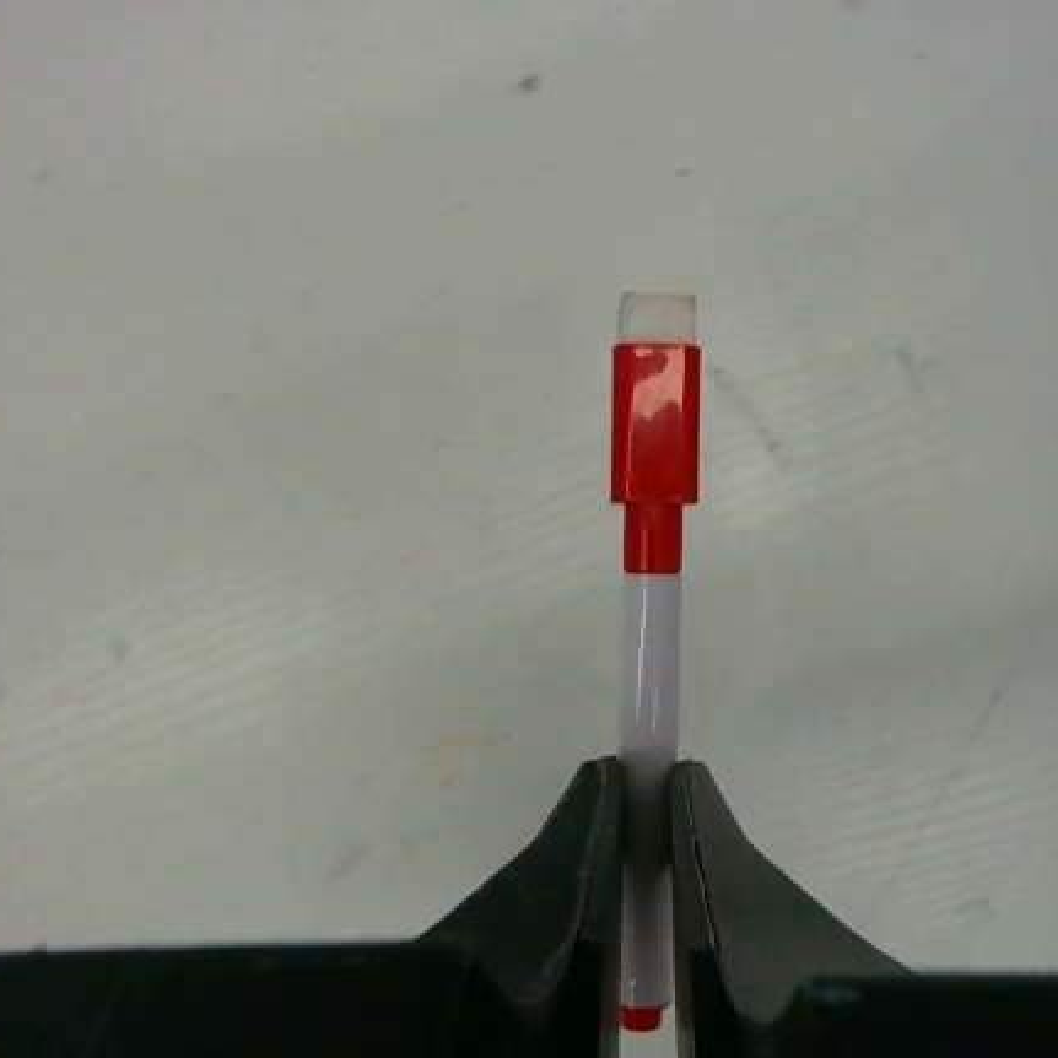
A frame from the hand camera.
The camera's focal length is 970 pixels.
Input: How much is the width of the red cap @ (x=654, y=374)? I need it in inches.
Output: 0.5 in
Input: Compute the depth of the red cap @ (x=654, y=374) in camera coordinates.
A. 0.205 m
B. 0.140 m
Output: B. 0.140 m
